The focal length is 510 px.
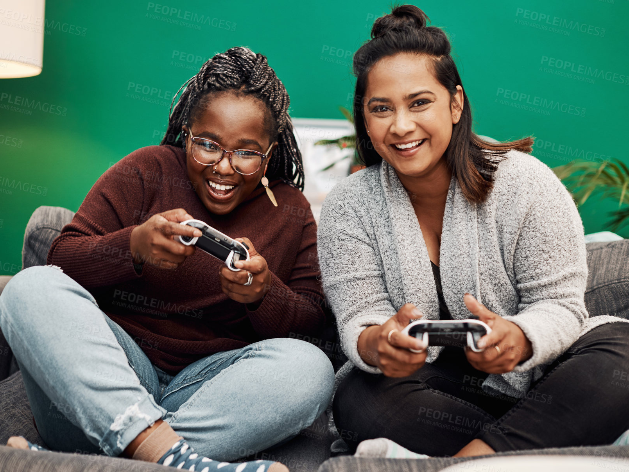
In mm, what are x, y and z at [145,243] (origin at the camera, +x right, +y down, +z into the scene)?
(-331, 14, 998)

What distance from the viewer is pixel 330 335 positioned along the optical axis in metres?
1.29

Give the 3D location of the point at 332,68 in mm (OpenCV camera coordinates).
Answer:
(83, -770, 2348)

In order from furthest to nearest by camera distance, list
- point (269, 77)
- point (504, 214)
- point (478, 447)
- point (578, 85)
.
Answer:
point (578, 85) > point (269, 77) > point (504, 214) > point (478, 447)

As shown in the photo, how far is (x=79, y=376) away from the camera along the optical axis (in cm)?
81

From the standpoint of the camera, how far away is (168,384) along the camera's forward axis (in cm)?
110

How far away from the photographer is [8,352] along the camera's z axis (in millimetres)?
1253

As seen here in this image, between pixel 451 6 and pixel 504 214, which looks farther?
pixel 451 6

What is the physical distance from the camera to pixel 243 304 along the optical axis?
120 cm

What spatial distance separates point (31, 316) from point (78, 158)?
5.65ft

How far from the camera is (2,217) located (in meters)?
2.35

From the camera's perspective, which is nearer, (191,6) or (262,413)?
(262,413)

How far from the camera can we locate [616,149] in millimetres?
2223

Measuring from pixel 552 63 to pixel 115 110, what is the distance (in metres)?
1.99

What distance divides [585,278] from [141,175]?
99cm

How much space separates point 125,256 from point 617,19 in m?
2.25

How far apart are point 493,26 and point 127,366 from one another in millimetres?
2109

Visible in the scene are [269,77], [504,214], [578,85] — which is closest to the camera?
[504,214]

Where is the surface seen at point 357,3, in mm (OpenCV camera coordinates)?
(193, -1055, 2315)

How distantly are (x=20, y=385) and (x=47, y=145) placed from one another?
1516 millimetres

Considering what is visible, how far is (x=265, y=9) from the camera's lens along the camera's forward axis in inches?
92.6

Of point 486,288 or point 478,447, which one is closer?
point 478,447

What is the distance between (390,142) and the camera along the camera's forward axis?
106cm
